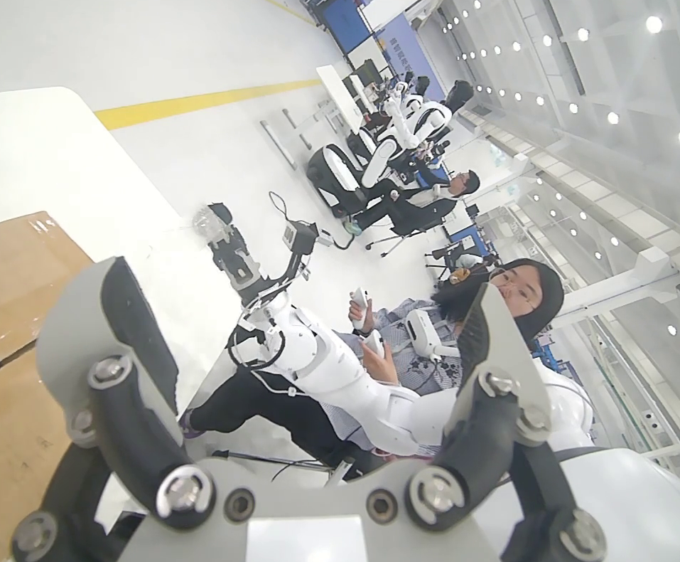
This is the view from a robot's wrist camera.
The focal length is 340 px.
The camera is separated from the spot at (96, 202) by 1.9 feet.
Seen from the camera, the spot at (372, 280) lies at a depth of 11.4 feet.
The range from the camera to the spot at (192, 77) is 7.0 feet.
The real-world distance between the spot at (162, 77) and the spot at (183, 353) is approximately 6.5 feet.
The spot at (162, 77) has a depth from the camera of 6.1 feet.
